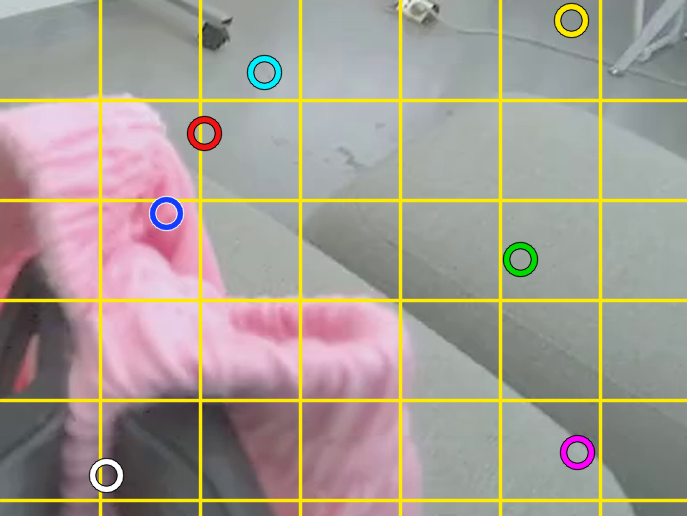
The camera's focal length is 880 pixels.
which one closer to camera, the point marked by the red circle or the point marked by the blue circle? the point marked by the blue circle
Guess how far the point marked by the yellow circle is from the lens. 284.0 centimeters
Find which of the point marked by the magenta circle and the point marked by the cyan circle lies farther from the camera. the point marked by the cyan circle
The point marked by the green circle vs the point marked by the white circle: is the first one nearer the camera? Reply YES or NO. NO
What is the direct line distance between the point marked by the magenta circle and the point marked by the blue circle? 61.6 centimeters
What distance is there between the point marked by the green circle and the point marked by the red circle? 80.9 centimeters
